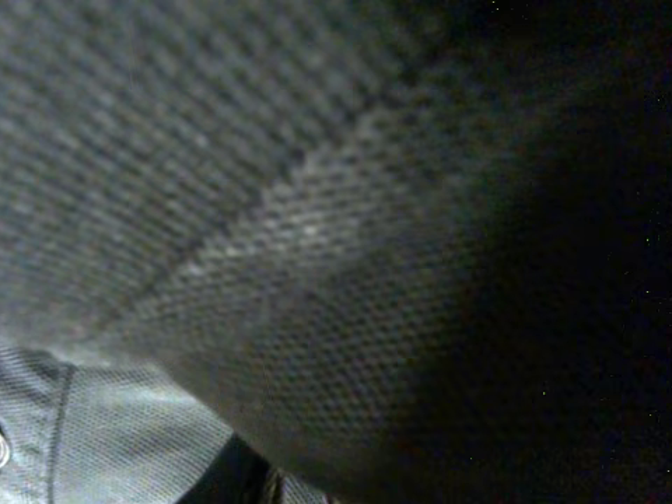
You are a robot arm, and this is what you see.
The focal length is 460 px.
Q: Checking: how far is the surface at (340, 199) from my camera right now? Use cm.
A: About 6.1 centimeters.
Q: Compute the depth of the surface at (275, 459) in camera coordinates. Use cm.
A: About 6.9 centimeters.
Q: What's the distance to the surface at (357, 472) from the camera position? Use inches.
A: About 2.4 inches.
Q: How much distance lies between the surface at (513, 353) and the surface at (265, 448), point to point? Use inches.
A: About 1.5 inches.
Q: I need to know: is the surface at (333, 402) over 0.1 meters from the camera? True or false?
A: False.
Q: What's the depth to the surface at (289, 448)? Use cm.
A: About 6.8 centimeters.
